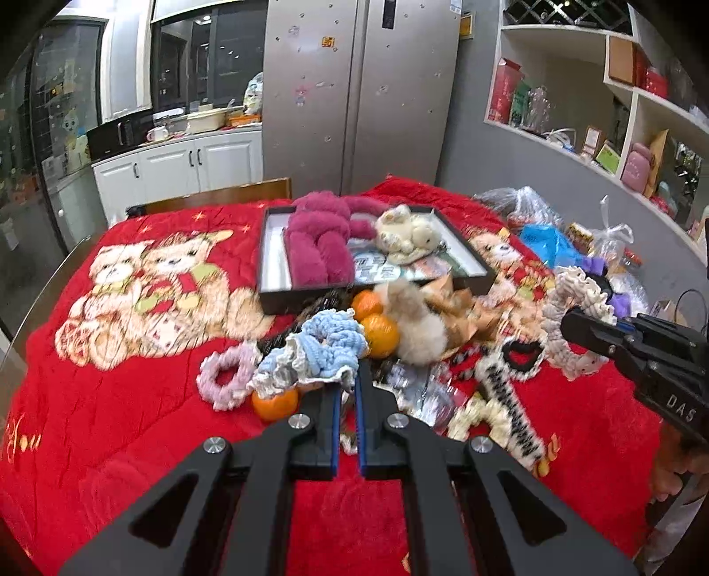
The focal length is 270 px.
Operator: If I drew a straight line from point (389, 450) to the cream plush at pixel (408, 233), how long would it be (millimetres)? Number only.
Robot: 357
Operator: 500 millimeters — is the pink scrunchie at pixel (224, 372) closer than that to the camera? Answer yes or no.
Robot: Yes.
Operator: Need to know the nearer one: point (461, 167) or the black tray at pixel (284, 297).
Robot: black tray at pixel (284, 297)
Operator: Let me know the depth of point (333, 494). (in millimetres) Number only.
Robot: 169
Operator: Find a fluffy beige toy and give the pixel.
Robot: (417, 328)
